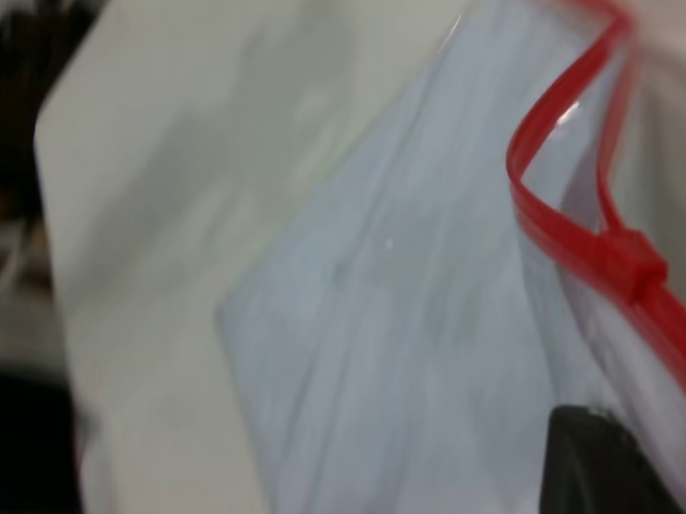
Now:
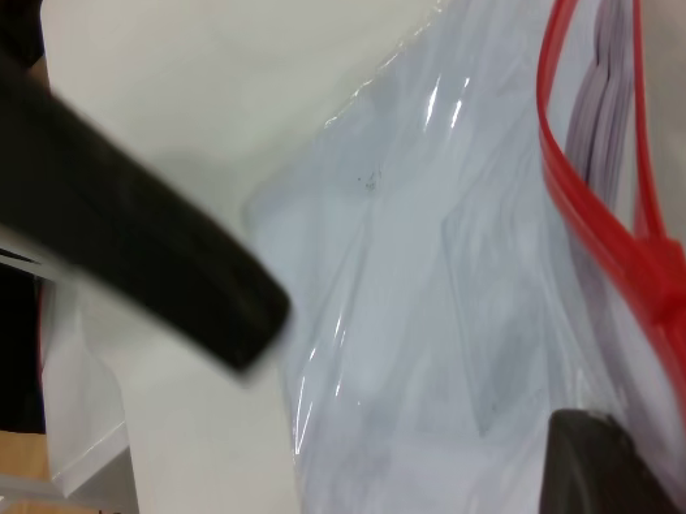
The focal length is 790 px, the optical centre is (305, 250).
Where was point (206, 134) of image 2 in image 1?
[163, 193]
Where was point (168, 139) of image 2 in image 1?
[134, 206]
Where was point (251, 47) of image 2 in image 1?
[196, 111]
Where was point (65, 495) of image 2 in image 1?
out of view
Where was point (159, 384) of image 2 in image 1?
[133, 423]
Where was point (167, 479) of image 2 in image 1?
[142, 508]
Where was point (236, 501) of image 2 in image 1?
[198, 511]
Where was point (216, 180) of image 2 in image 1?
[173, 230]
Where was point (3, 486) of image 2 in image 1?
out of view
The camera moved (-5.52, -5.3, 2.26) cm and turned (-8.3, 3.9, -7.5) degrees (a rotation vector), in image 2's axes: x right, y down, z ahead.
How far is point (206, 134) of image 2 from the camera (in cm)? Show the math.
Same point in image 1: (163, 193)
Lens distortion: small
Corrected for the turn = (163, 193) rotated by (8.3, -3.9, 7.5) degrees = (119, 52)
Disparity in x = 119 - 206 = -87 px
Pixels from centre = 119 - 305 = -186 px
Depth = (focal length × move right - pixels from centre × move ahead) / disparity = (790 × (-5.52) - (-186) × 2.26) / (-87) = (-4360.8 - (-420.36)) / (-87) = -3940.44 / (-87) = 45.3 cm
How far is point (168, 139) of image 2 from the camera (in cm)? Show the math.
Same point in image 1: (134, 206)
Lens distortion: small
Corrected for the turn = (134, 206) rotated by (8.3, -3.9, 7.5) degrees = (88, 61)
Disparity in x = 88 - 168 = -80 px
Pixels from centre = 88 - 305 = -217 px
Depth = (focal length × move right - pixels from centre × move ahead) / disparity = (790 × (-5.52) - (-217) × 2.26) / (-80) = (-4360.8 - (-490.42)) / (-80) = -3870.38 / (-80) = 48.4 cm
